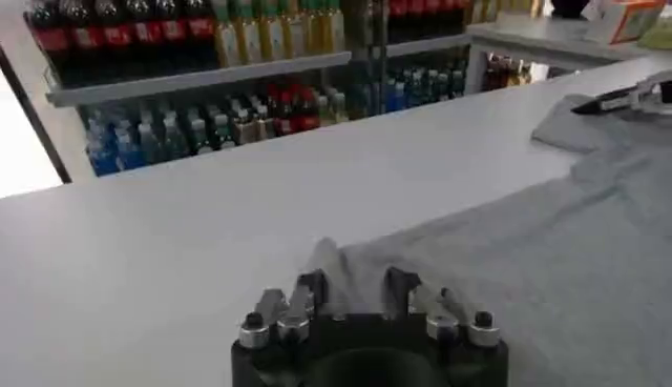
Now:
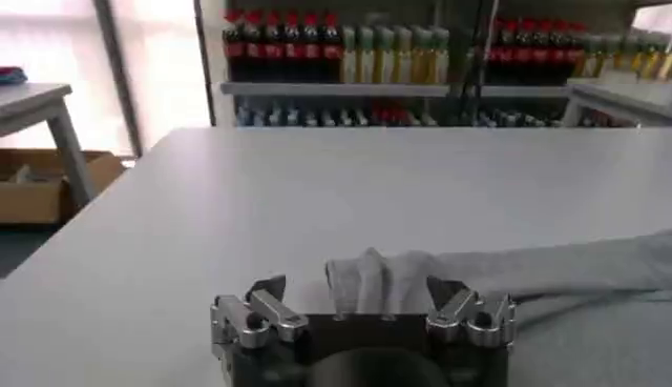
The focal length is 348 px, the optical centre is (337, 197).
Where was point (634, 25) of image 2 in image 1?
out of view
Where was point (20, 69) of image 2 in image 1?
out of view
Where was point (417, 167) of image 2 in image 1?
[424, 196]
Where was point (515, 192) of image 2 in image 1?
[580, 208]
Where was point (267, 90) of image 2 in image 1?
[124, 93]
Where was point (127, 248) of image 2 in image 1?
out of view
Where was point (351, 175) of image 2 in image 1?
[337, 244]
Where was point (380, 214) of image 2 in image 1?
hidden
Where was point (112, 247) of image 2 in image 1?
out of view
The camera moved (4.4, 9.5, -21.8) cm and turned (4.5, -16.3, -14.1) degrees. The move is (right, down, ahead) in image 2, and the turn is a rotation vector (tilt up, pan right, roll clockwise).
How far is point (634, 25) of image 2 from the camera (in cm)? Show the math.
Match in image 1: out of view, so can't triangulate
Estimated depth ~ 164.4 cm
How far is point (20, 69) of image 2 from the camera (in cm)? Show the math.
Match in image 1: out of view, so can't triangulate
Estimated depth ~ 96.1 cm
